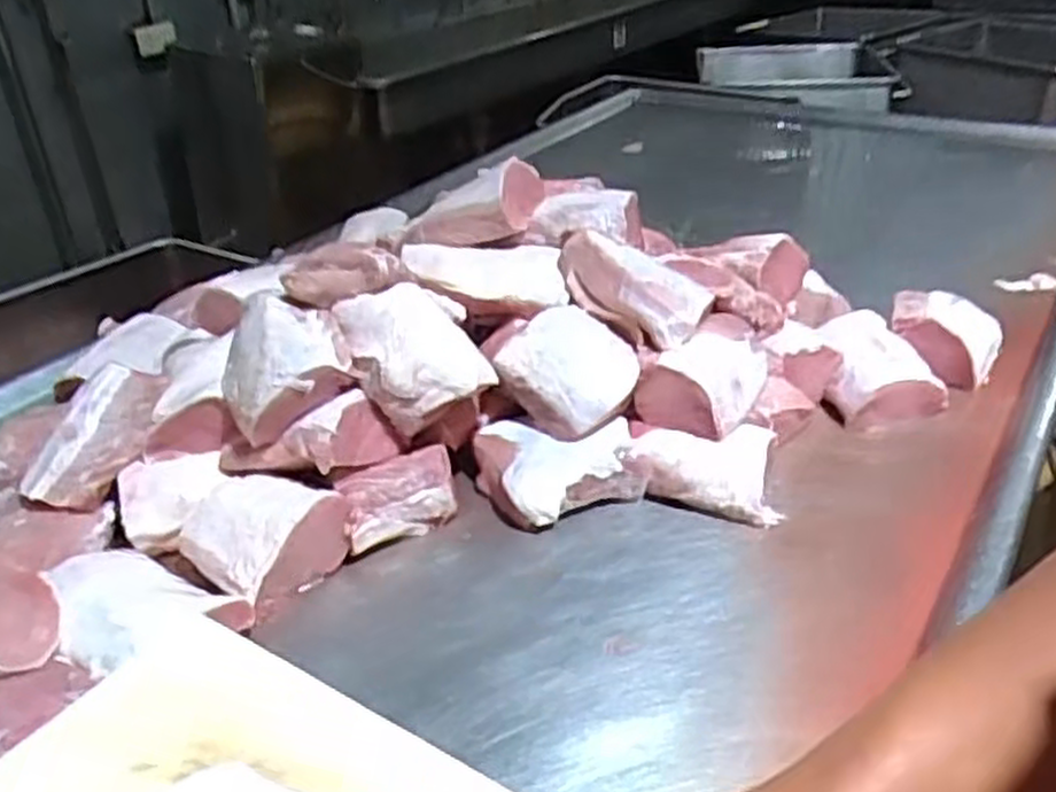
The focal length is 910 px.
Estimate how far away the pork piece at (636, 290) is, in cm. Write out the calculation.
Endpoints: (561, 248), (696, 330)
Physical size ≈ 17.4 cm
Size in the image = √((696 − 561)² + (330 − 248)²) = 158 px
Distance from the camera = focal length × physical size ÷ size in the image = 910 × 17.4 ÷ 158 = 100.2 cm
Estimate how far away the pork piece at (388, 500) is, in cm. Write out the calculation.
Endpoints: (333, 488), (448, 451)
Physical size ≈ 11.7 cm
Size in the image = √((448 − 333)² + (488 − 451)²) = 121 px
Distance from the camera = focal length × physical size ÷ size in the image = 910 × 11.7 ÷ 121 = 88.0 cm
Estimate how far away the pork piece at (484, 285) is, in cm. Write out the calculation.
Endpoints: (412, 277), (564, 280)
Physical size ≈ 17.2 cm
Size in the image = √((564 − 412)² + (280 − 277)²) = 152 px
Distance from the camera = focal length × physical size ÷ size in the image = 910 × 17.2 ÷ 152 = 103.0 cm
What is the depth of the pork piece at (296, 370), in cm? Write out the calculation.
Endpoints: (223, 397), (329, 317)
Physical size ≈ 13.1 cm
Size in the image = √((329 − 223)² + (397 − 317)²) = 133 px
Distance from the camera = focal length × physical size ÷ size in the image = 910 × 13.1 ÷ 133 = 89.6 cm
